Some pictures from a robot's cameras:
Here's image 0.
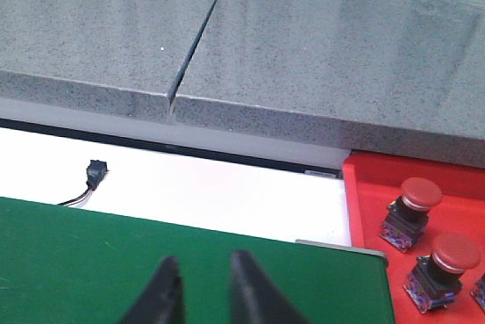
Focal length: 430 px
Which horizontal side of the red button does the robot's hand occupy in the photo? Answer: left
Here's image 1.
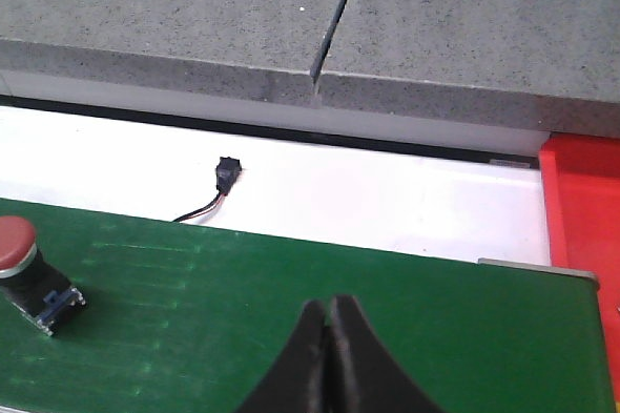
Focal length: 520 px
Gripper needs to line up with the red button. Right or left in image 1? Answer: left
